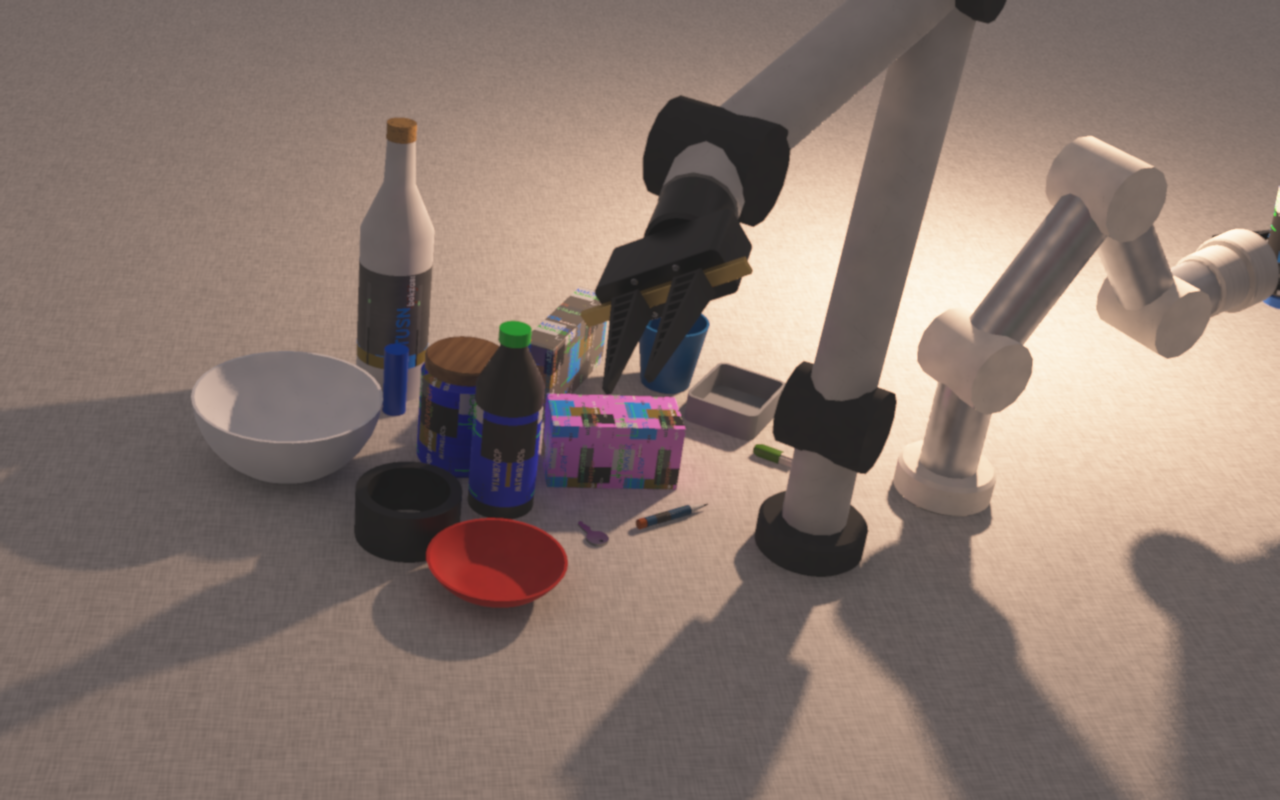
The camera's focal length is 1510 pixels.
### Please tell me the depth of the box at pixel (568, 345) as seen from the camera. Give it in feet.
I'd say 5.3 ft.

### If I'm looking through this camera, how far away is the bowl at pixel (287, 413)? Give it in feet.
5.1 ft.

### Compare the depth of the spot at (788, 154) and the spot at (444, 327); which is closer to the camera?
Closer: the spot at (788, 154)

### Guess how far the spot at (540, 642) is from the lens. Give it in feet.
The depth is 4.3 ft.

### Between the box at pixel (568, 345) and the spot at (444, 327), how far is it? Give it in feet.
Estimated: 0.7 ft.

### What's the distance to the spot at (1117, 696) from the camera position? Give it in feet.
Looks like 4.3 ft.

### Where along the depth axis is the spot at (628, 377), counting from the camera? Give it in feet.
I'd say 5.7 ft.

